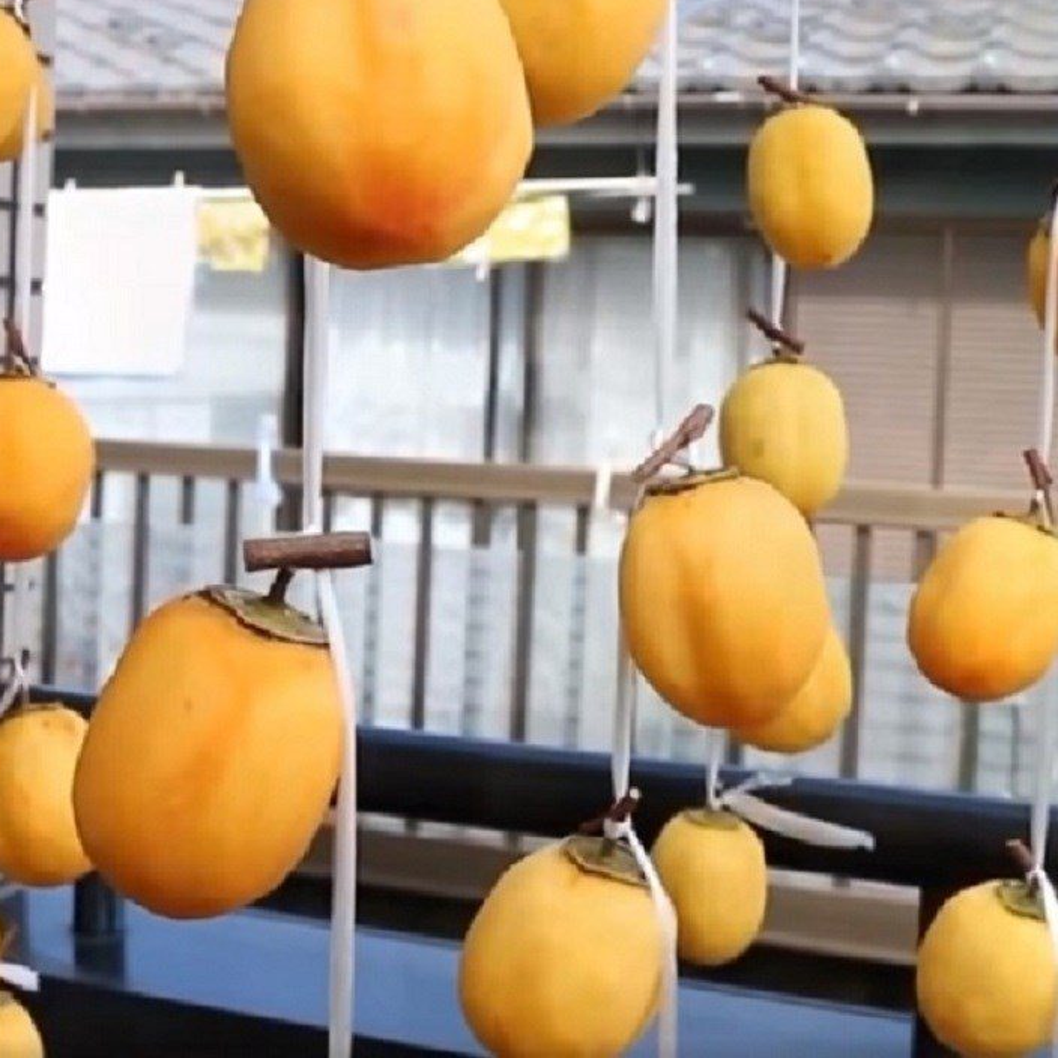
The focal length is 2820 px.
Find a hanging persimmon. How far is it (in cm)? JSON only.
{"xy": [377, 95], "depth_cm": 66.2}
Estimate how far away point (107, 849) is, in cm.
69.6
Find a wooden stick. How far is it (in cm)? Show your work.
Pixel: (308, 552)
Edge pixels: (244, 555), (371, 549)
Apparent size = sqrt((371 - 244)**2 + (555 - 549)**2) = 127 px
True size ~ 3.2 cm
Distance from the camera = focal length * true size / apparent size = 2820 * 3.2 / 127 = 71.1 cm
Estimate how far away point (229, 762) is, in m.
0.692
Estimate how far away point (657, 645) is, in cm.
74.1
